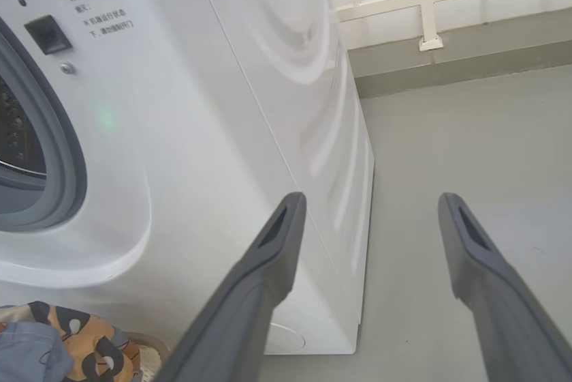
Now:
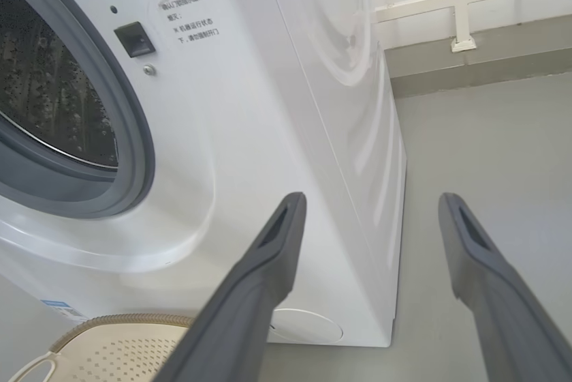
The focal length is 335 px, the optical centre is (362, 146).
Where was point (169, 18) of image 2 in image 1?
[78, 9]
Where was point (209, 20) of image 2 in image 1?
[121, 12]
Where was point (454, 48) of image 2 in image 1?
[421, 47]
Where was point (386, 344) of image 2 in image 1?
[351, 350]
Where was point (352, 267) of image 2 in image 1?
[305, 275]
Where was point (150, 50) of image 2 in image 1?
[66, 47]
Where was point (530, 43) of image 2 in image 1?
[496, 42]
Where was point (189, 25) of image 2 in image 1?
[100, 17]
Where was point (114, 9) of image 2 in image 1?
[22, 2]
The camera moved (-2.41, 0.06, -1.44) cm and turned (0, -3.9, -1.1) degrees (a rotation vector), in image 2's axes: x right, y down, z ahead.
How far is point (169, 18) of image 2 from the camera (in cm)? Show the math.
Match in image 1: (78, 9)
Lens distortion: too large to triangulate
Depth ~ 19.7 cm
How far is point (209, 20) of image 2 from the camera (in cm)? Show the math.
Match in image 1: (121, 12)
Lens distortion: too large to triangulate
Depth ~ 19.5 cm
